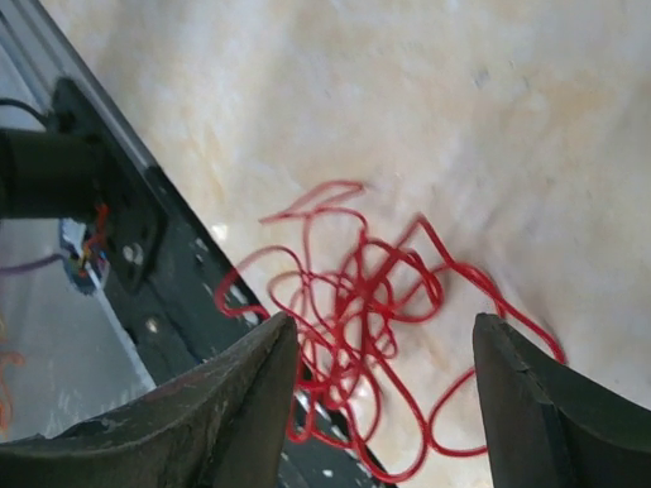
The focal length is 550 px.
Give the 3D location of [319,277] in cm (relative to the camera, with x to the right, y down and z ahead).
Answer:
(-0.2, 1.6, 27.1)

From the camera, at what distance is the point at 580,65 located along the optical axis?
17.3cm

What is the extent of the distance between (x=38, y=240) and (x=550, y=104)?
1.656 ft

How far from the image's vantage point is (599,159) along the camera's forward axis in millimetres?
170

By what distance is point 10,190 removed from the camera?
38.0 cm

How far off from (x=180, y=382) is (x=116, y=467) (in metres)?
0.04

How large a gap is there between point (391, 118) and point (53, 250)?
0.38 metres

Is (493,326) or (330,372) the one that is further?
(330,372)

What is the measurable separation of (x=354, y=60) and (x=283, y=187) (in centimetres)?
7.7

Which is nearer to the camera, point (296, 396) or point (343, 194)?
point (343, 194)

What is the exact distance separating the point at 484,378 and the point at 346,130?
6.10 inches

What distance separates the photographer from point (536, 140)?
186 mm

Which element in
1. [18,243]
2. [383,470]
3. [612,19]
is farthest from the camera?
[18,243]

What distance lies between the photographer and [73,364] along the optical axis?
50.1cm

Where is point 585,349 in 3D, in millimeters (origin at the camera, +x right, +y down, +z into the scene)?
(90, 36, 177)

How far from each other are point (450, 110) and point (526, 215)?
5.3cm

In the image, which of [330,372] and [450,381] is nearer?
[450,381]

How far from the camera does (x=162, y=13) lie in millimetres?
371

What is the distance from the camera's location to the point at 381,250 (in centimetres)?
24.3

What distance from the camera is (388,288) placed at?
23.9 cm

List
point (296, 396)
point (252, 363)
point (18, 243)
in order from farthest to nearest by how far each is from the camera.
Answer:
point (18, 243) > point (296, 396) > point (252, 363)

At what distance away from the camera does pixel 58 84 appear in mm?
477

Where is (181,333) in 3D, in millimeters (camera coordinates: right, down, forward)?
(-91, 57, 366)
